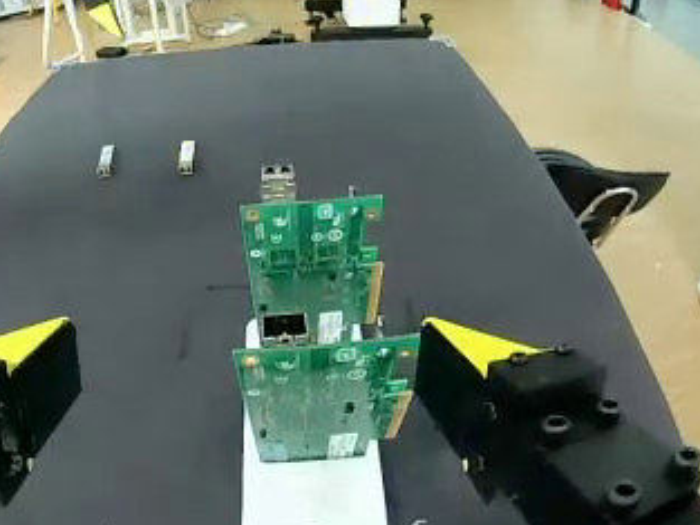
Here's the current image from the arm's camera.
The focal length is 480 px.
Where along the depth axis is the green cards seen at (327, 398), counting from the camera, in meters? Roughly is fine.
Approx. 0.18 meters
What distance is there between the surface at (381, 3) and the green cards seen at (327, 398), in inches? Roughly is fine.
Approx. 90 inches
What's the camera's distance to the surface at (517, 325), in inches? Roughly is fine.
Approx. 13 inches
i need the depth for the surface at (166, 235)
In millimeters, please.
Approx. 398 millimeters
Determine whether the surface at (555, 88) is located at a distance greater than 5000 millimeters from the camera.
No
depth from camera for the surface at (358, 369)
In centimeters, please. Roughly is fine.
Approx. 17 centimeters
